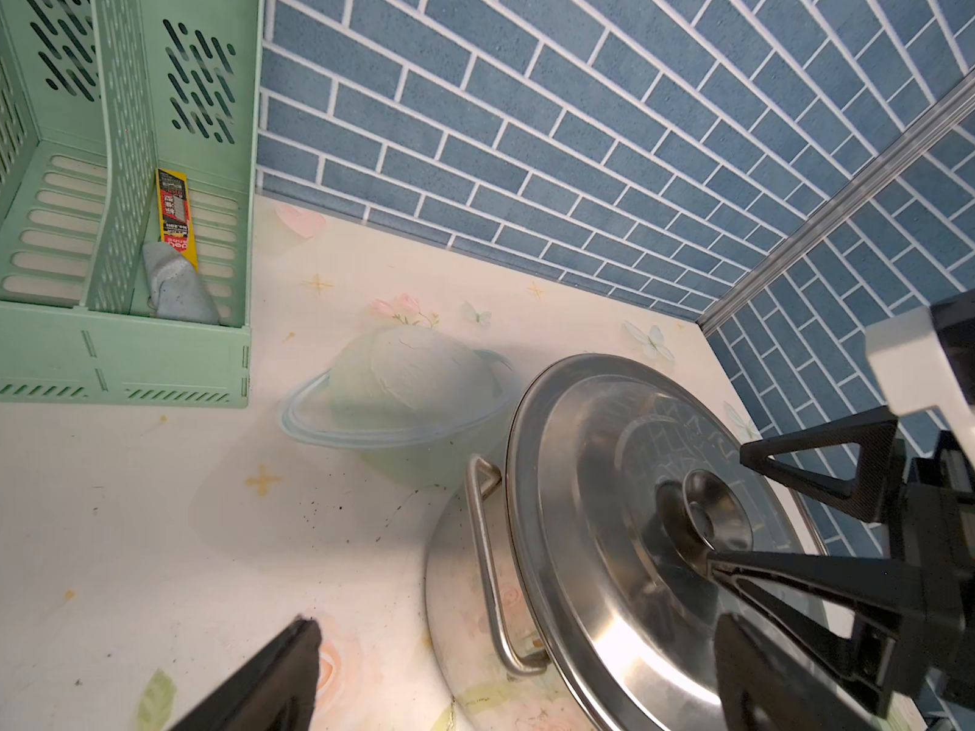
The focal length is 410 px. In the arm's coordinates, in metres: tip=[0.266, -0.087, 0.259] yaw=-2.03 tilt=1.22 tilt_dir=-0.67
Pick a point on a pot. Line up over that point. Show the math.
Pot: at (573, 602)
Going straight down, the gripper lands at: (322, 710)
Gap right in the picture ≈ 0.073 m
Gap up in the picture ≈ 0.029 m
Picture right, in the arm's axes = (cos(yaw), sin(yaw)) = (cos(-2.03), sin(-2.03)) = (-0.443, -0.896)
Picture up, in the arm's axes = (-sin(yaw), cos(yaw)) = (0.896, -0.443)
Move = gap right × picture right + gap up × picture up = 0.073 × (-0.443, -0.896) + 0.029 × (0.896, -0.443) = (-0.006, -0.078) m
New position = tip + move = (0.266, -0.087) + (-0.006, -0.078) = (0.260, -0.165) m
Distance to move = √((-0.006)² + (-0.078)²) = 0.078 m
Lined up before moving (within 0.02 m)? 0.078 ≥ 0.02, so no
